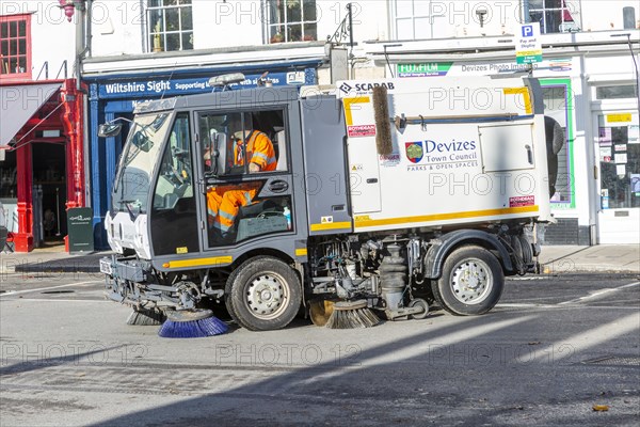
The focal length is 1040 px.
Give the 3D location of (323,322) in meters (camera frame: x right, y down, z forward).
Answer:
(0.04, 1.22, 11.55)

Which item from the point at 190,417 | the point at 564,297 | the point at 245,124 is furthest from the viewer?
the point at 564,297

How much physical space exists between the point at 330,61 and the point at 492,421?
50.7 feet

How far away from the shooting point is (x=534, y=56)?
56.7 ft

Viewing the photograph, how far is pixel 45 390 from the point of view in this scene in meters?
8.55

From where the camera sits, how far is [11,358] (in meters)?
10.2

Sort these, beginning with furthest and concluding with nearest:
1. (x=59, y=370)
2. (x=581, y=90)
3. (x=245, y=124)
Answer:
1. (x=581, y=90)
2. (x=245, y=124)
3. (x=59, y=370)

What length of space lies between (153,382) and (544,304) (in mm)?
5833

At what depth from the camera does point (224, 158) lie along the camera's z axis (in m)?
10.8

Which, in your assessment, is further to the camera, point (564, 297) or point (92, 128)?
point (92, 128)

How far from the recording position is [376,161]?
11.4 m

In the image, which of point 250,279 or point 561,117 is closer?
point 250,279

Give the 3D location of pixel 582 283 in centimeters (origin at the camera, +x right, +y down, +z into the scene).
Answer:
(387, 103, 1527)

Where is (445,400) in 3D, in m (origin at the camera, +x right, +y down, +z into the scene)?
(0.93, 1.40, 7.74)

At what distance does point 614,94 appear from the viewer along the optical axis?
20.9m

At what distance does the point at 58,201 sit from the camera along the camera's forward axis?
25156mm

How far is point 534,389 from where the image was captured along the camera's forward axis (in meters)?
8.05

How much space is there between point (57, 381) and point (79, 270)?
11.7 meters

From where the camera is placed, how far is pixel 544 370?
343 inches

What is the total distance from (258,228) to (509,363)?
3393 mm

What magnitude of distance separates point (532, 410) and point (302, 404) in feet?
5.55

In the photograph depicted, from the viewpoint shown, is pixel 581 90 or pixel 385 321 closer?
pixel 385 321

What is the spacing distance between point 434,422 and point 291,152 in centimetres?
471
